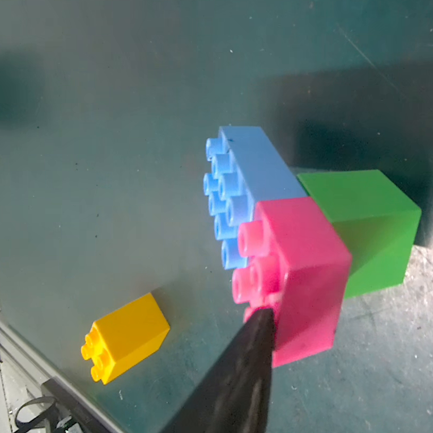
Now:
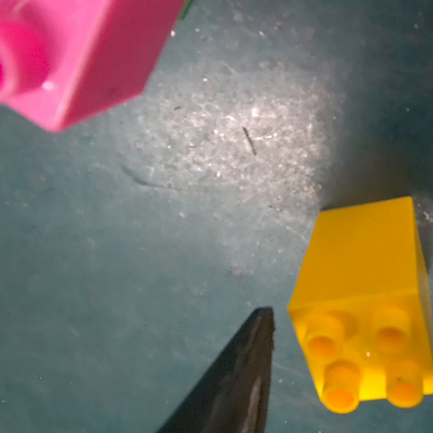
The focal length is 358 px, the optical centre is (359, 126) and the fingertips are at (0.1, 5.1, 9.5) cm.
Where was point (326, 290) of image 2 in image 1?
out of view
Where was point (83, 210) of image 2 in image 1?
[363, 398]
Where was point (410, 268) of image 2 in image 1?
out of view
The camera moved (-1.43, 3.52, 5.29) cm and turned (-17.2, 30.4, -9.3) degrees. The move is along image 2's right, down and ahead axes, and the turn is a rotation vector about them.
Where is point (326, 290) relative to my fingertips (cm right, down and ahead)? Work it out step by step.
In image 1: out of view, so can't triangulate
Depth ~ 8.4 cm
Right of the camera ~ -0.8 cm
Down from the camera ~ 3.6 cm
From the fingertips = (right, down, depth) - fingertips = (-0.8, 3.6, 8.4) - (0.1, 5.1, 9.5) = (-0.9, -1.5, -1.1) cm
Is that point where the fingertips would close? no
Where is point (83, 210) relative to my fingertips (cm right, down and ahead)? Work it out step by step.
In image 1: (363, 398)
Lens distortion: small, but non-square pixels can throw off triangulation
Depth ~ 13.0 cm
Right of the camera ~ -10.1 cm
Down from the camera ~ 2.8 cm
From the fingertips = (right, down, depth) - fingertips = (-10.1, 2.8, 13.0) - (0.1, 5.1, 9.5) = (-10.2, -2.3, 3.5) cm
Is that point where the fingertips would close? no
